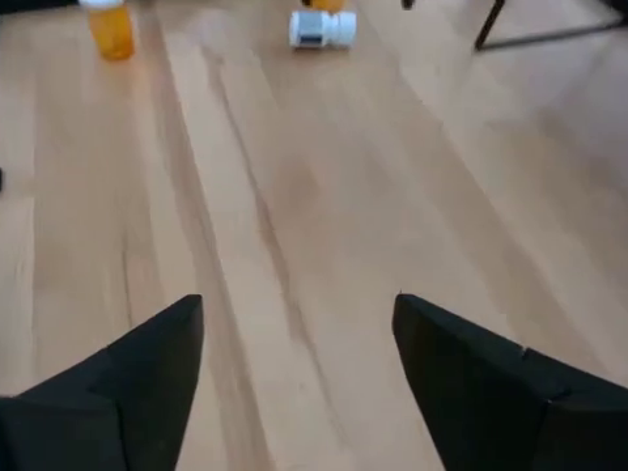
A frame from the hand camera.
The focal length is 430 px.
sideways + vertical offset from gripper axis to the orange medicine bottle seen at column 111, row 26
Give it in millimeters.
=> left 159, up 105
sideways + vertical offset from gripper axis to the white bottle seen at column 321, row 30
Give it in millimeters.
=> right 55, up 103
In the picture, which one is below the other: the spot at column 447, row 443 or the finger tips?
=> the spot at column 447, row 443
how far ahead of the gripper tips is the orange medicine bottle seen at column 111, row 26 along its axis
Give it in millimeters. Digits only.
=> 379
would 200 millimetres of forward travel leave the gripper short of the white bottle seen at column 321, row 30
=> yes
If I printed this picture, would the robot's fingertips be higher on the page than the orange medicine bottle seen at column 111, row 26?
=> no
